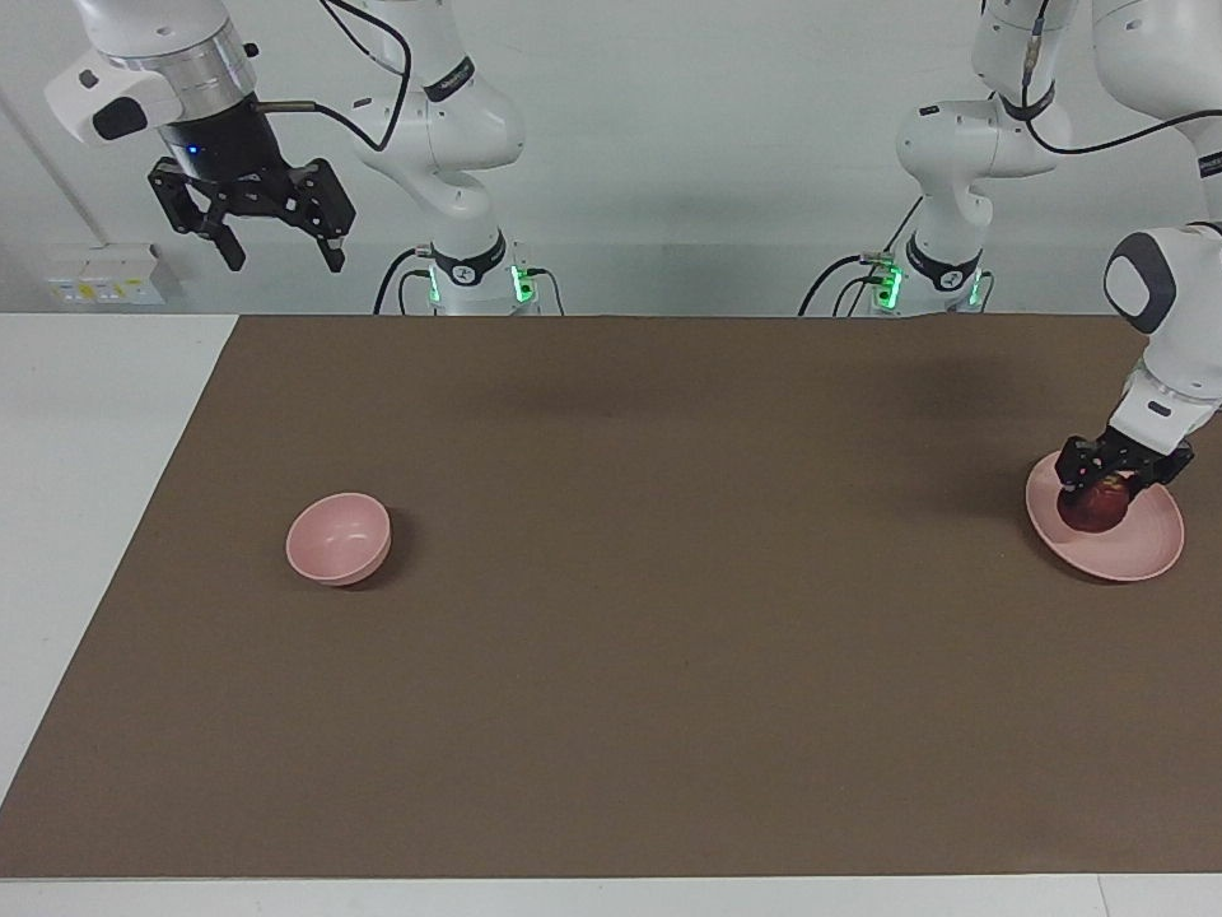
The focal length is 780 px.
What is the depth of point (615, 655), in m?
0.910
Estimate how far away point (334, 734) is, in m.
0.853
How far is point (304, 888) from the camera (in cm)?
77.1
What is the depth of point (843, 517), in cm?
102.6
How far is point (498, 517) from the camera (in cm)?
101.9
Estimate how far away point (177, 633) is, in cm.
91.9
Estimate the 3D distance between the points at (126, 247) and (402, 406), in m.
1.255
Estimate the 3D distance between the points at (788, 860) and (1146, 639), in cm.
50.2
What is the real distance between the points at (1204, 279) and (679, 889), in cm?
76.1
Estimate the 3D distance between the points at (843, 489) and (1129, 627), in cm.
37.7
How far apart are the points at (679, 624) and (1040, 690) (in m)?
0.420
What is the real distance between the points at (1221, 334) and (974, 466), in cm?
39.4
